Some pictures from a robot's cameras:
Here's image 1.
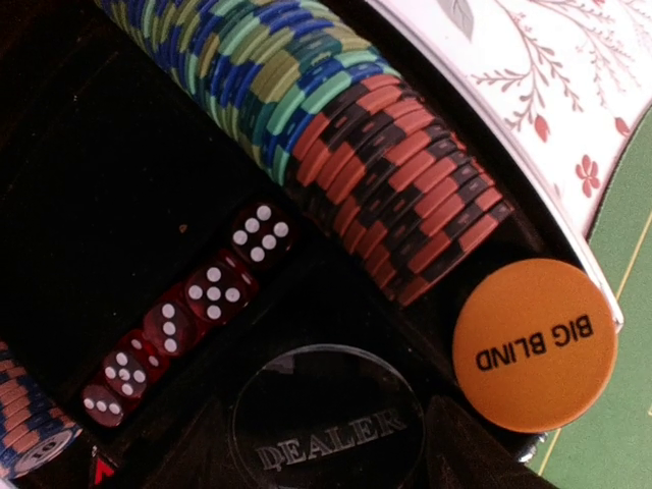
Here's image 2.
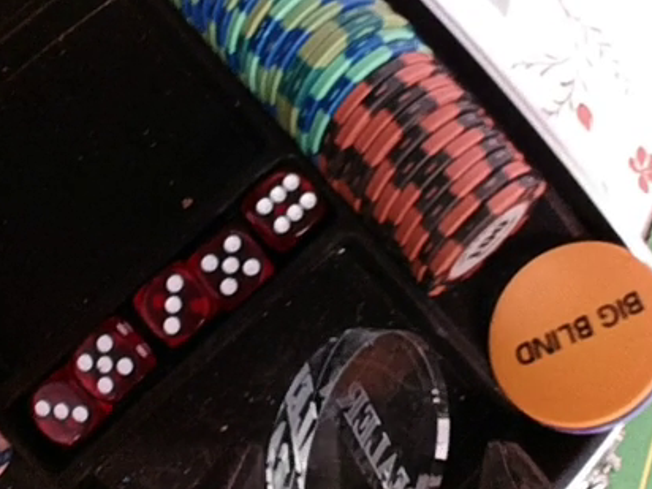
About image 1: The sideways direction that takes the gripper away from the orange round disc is left.
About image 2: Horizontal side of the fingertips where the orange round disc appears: right
